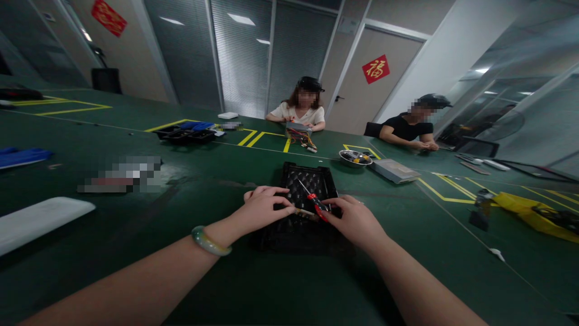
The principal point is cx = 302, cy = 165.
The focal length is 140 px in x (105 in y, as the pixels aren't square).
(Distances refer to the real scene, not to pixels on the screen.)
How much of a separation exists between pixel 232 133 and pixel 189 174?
1.514ft

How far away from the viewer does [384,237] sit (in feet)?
0.802

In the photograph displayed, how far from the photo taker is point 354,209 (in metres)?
0.278

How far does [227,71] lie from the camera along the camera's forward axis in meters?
2.649

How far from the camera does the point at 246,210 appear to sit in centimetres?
27.3

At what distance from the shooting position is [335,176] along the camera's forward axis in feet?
1.865

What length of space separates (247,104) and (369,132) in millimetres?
2888

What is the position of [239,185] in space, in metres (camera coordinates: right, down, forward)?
(-0.191, 0.079, 0.425)

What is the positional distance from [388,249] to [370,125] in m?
1.886

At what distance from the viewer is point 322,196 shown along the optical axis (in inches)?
17.57

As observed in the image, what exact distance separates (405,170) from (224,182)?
0.745 metres

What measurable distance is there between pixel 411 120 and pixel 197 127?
168.4 centimetres

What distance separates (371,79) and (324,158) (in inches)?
117.15

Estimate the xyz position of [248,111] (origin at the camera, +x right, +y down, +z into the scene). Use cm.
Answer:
(-126.2, -167.4, 327.0)

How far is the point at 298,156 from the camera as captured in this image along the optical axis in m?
0.675

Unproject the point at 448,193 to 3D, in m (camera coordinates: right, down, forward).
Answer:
(0.637, 0.160, 0.612)

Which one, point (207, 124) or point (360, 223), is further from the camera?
point (207, 124)

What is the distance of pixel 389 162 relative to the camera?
0.726 meters

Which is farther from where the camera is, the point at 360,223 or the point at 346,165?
the point at 346,165

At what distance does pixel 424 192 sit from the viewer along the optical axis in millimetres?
562
